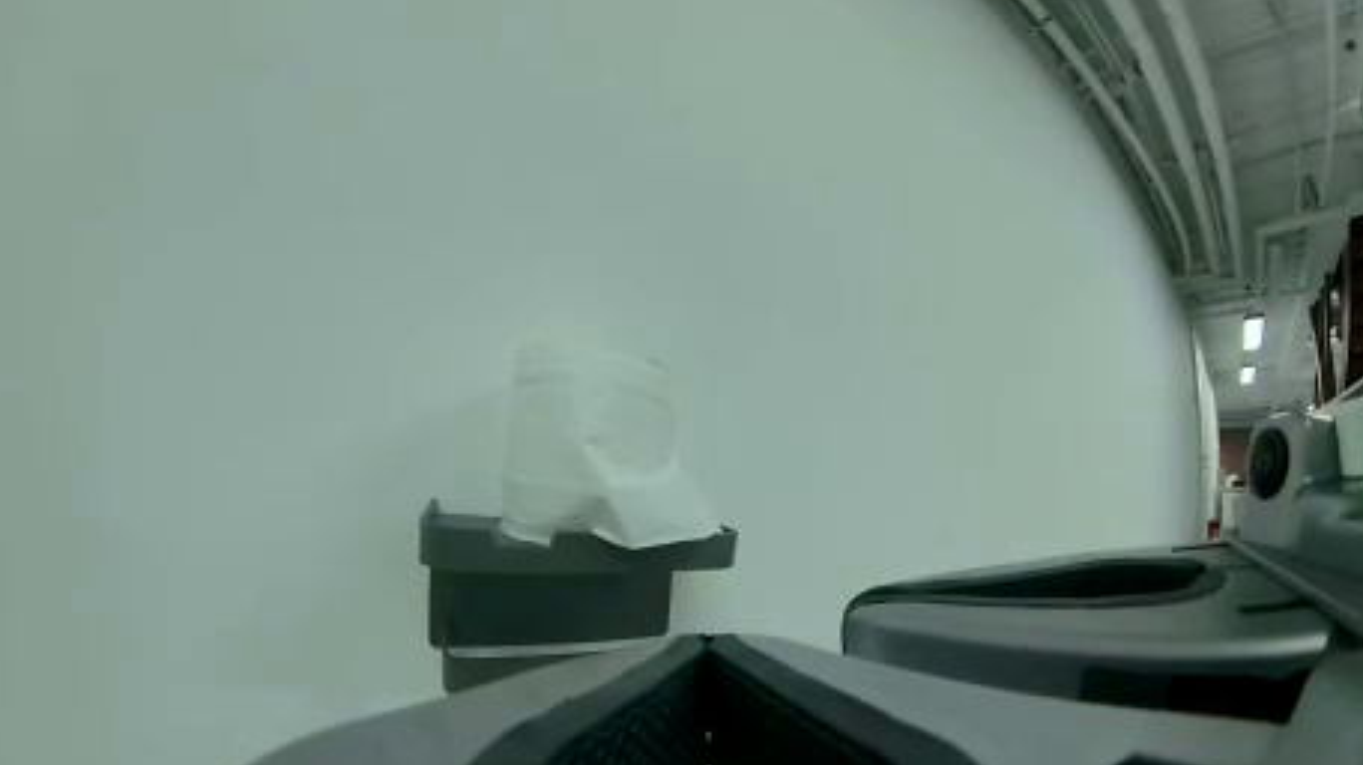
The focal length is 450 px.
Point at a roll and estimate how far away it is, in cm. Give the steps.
Location: (587, 446)
Edge pixels: (608, 541), (619, 347)
Apparent size = √((619 - 608)² + (541 - 347)²) = 194 px
Physical size ≈ 9.6 cm
Distance from the camera = focal length · physical size / apparent size = 450 · 9.6 / 194 = 22.3 cm
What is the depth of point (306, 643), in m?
0.213
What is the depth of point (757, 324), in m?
0.379
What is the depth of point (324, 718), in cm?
21.1
